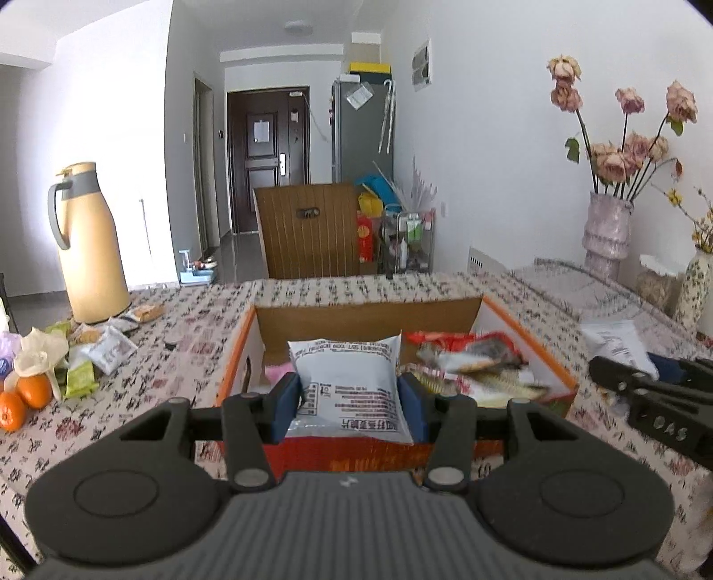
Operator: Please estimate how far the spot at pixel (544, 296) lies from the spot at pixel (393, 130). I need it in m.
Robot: 2.70
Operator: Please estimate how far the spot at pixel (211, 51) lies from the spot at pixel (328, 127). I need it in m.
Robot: 1.97
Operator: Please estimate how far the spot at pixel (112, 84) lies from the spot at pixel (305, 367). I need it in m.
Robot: 3.18
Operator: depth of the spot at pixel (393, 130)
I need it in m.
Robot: 2.82
